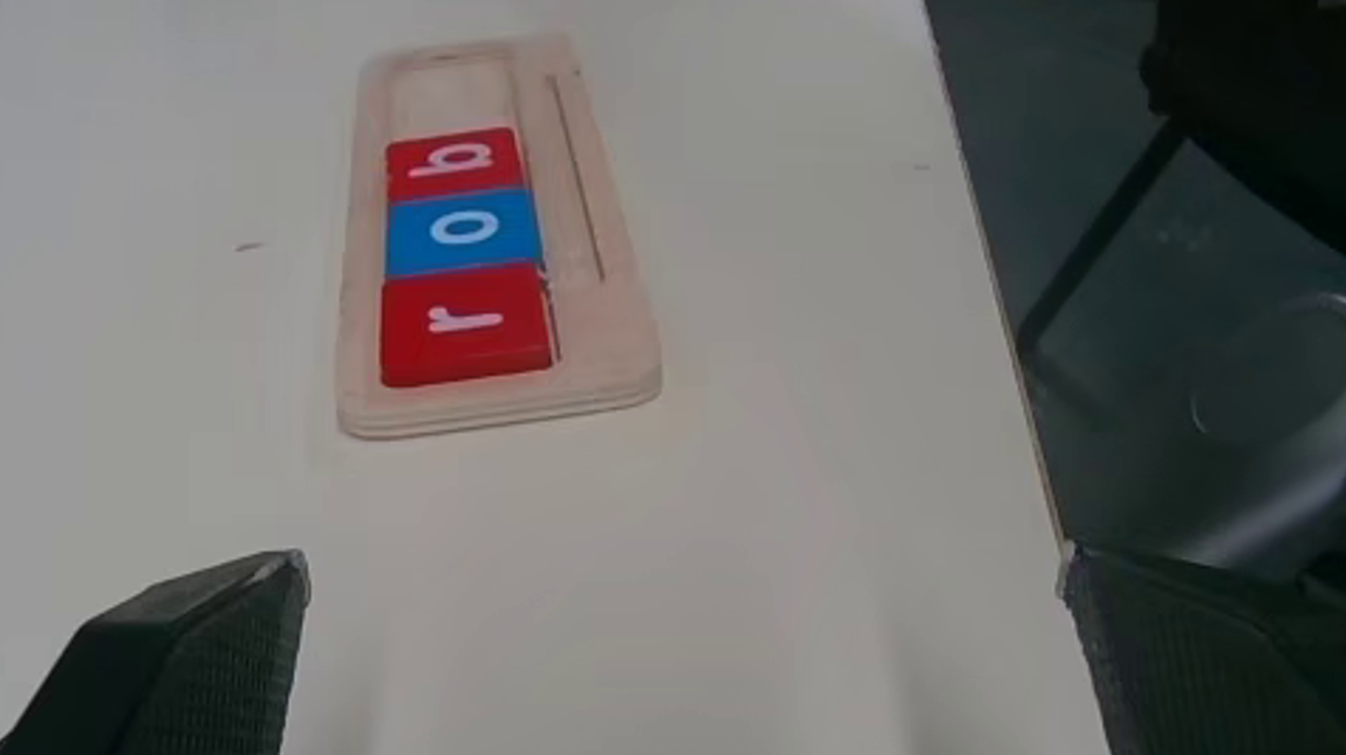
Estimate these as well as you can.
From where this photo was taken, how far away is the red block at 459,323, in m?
approx. 0.218 m

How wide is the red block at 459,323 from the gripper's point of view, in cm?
approx. 3.3 cm

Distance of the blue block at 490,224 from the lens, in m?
approx. 0.243 m

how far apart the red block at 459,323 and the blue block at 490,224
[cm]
approx. 3.6 cm

